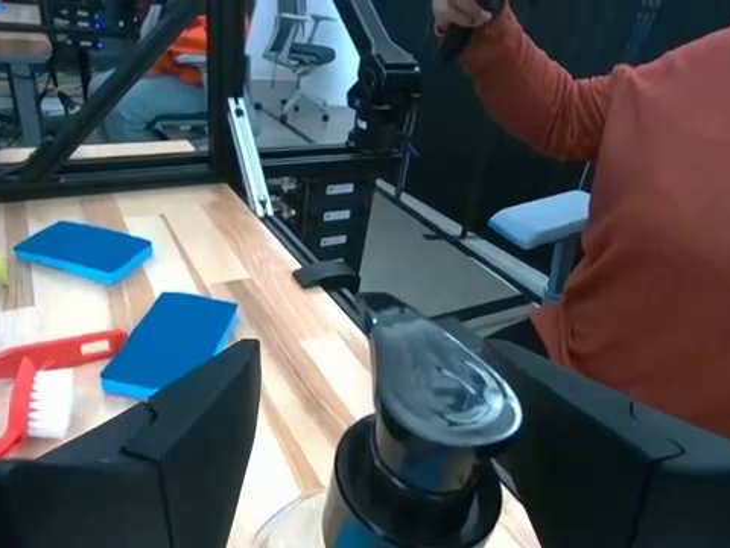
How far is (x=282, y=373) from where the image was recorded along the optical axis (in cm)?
34.7

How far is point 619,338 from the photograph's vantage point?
1.993ft

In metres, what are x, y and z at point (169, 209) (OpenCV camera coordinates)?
(-0.223, -0.074, 0.547)

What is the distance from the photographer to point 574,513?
0.076m

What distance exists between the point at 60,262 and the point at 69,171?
198 millimetres

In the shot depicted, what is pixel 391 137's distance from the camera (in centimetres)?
74.3

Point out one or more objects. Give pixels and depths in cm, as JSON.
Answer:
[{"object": "orange sleeve", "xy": [542, 95], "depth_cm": 64.2}]

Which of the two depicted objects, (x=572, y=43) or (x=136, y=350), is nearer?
(x=136, y=350)

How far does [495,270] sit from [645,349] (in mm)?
1755

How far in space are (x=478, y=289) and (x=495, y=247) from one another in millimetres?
422

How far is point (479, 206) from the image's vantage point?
8.034ft

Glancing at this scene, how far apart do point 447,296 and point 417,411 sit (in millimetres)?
2034

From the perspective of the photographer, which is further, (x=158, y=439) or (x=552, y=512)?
(x=552, y=512)

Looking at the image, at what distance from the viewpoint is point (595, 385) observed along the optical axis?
0.277 ft

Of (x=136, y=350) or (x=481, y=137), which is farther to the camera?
(x=481, y=137)

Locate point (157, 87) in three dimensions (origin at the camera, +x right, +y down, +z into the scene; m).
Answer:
(-0.849, -0.762, 1.954)

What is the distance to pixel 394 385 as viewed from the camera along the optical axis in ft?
0.246

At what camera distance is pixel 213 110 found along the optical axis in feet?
1.929
